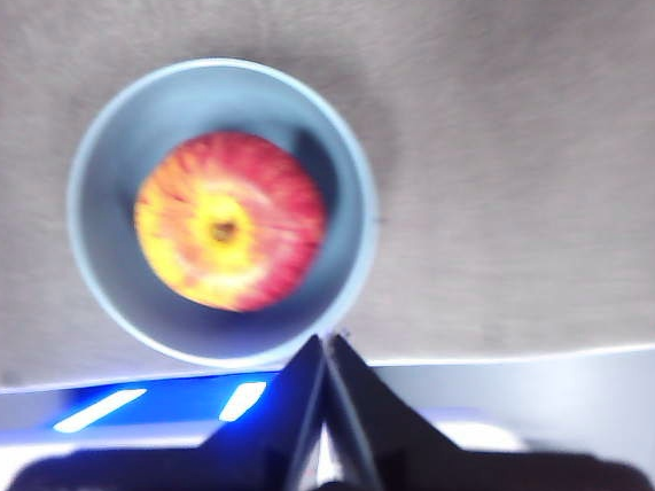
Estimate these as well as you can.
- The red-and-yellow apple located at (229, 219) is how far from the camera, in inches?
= 7.9
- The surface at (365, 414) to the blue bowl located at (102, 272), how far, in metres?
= 0.164
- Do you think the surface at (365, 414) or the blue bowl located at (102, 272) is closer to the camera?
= surface at (365, 414)
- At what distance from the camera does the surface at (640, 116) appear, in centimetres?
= 25.7
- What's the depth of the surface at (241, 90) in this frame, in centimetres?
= 22.7
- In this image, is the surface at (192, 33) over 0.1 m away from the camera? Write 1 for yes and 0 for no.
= 1
